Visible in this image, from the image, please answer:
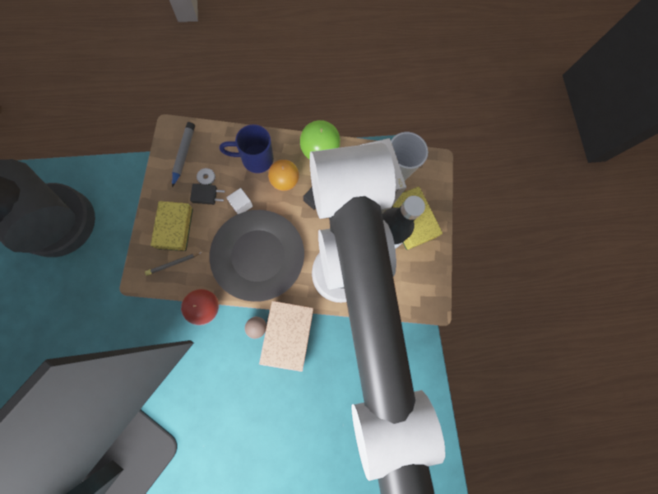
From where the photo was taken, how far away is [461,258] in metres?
1.543

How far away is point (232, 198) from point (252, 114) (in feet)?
3.547

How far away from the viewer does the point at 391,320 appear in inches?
16.81

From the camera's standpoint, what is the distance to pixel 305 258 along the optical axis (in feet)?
2.300

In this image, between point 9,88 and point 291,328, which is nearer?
point 291,328

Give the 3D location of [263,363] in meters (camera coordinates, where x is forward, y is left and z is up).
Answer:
(0.613, 0.115, -0.204)

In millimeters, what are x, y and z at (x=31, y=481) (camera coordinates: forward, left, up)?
(344, 293, -230)

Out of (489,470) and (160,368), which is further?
(489,470)

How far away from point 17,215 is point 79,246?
14.2 centimetres

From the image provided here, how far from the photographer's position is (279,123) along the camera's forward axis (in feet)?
5.303

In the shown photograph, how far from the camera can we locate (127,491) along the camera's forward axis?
58.4 cm

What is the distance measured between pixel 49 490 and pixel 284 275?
1.406ft

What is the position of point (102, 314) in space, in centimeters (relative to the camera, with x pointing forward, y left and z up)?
(65.0, 42.2, -12.6)

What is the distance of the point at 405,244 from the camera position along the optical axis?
71.3 cm

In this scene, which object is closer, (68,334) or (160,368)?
(160,368)

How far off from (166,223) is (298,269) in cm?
26.7

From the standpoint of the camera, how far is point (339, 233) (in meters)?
0.439

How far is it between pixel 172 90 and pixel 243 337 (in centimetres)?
141.8

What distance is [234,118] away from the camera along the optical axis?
160.3cm

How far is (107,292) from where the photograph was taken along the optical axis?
0.660 meters

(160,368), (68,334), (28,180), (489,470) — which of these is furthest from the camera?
(489,470)

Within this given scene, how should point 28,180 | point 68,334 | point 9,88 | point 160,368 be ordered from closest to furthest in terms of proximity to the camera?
point 160,368
point 28,180
point 68,334
point 9,88

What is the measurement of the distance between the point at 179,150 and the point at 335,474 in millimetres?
687
